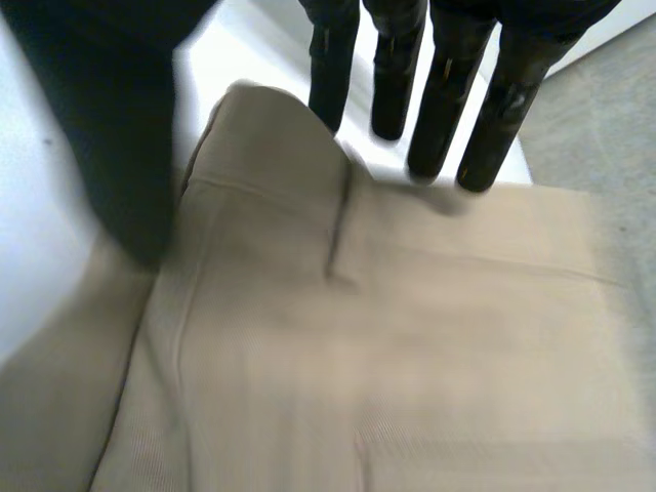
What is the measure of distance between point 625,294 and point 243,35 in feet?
1.98

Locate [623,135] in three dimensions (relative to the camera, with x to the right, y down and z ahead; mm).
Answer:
(491, -175, 656)

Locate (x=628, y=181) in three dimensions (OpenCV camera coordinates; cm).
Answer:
(47.6, -9.5, 62.5)

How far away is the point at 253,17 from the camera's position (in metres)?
0.35

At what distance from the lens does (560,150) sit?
73.1 centimetres

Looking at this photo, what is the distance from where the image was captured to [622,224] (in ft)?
2.00

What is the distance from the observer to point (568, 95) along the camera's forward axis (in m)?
0.76

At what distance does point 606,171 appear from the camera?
0.66 metres

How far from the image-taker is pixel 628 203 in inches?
24.19

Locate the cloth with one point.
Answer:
[410,339]

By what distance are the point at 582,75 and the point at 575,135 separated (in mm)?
131

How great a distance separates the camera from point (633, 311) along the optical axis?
0.56 m

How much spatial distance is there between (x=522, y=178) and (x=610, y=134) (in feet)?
0.52

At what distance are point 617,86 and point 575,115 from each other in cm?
7.3

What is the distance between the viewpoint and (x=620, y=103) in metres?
0.68
